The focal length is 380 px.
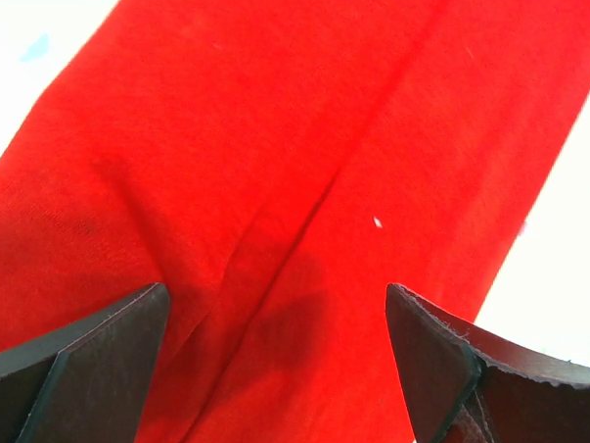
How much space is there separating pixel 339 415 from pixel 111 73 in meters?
0.178

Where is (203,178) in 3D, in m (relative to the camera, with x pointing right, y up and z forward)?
(-0.037, 0.017, 0.156)

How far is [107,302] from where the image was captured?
0.146 m

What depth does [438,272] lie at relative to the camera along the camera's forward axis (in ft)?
0.670

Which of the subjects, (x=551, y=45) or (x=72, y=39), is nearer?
(x=72, y=39)

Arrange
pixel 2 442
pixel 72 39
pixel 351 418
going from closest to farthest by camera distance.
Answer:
pixel 2 442 < pixel 72 39 < pixel 351 418

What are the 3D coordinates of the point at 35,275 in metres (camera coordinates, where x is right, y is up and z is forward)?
(-0.095, -0.020, 0.138)

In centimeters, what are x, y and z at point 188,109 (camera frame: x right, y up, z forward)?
(-4.4, 4.6, 15.7)

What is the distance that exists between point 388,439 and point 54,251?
0.172m

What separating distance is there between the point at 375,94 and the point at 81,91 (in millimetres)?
131

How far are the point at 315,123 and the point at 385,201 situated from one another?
0.178 feet

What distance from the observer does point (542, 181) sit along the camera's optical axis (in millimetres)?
241

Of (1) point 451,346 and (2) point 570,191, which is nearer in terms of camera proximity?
(1) point 451,346

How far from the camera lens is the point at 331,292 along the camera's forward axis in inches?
7.19

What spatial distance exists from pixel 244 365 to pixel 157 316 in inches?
2.09

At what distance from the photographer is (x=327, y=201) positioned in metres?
0.185

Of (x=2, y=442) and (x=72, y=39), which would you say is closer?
(x=2, y=442)

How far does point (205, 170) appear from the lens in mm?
157

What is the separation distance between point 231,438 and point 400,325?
9.7 cm

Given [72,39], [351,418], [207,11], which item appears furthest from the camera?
[351,418]

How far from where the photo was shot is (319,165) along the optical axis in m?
0.183

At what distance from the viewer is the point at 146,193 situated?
0.149 m

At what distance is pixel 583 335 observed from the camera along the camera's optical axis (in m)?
0.273
